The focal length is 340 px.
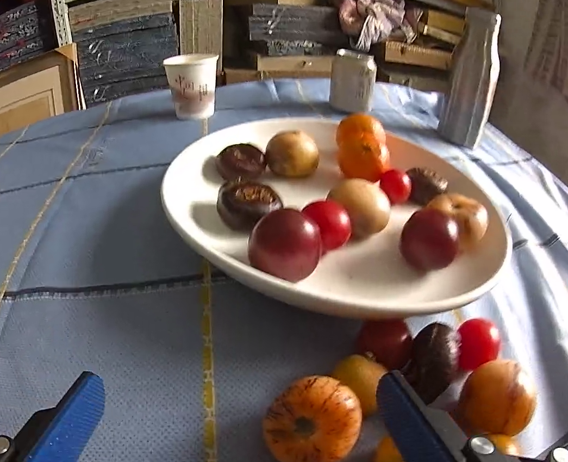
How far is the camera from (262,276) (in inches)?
5.77

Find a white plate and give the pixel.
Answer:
[354, 289]

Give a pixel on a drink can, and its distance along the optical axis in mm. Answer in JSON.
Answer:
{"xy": [352, 80], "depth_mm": 440}

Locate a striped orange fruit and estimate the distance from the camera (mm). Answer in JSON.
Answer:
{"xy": [313, 423], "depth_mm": 108}

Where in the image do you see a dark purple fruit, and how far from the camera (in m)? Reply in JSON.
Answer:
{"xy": [432, 357], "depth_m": 0.134}

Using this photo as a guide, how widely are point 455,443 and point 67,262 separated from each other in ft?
0.817

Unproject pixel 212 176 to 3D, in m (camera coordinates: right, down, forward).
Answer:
(-0.058, -0.047, 0.274)

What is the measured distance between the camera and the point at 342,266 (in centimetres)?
20.1

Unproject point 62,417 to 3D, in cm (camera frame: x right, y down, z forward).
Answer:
(-6.0, 4.9, 6.6)

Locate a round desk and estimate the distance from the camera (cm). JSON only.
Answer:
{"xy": [55, 262], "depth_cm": 20.5}

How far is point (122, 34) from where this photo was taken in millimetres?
993

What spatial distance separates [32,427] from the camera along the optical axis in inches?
2.24

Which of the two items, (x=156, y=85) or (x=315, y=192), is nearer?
(x=315, y=192)

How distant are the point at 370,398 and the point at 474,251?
0.449ft

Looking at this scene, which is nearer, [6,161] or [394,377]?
[394,377]

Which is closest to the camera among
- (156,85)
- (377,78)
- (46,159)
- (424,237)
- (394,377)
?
(394,377)

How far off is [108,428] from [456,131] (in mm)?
519

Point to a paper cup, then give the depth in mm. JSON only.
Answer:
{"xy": [192, 86], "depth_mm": 396}

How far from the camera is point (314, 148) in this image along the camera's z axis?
11.13 inches

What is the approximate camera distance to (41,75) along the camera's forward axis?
0.882 meters

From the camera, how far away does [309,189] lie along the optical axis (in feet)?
0.902

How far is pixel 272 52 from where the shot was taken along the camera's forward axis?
3.846ft

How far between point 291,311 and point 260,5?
1.268 meters
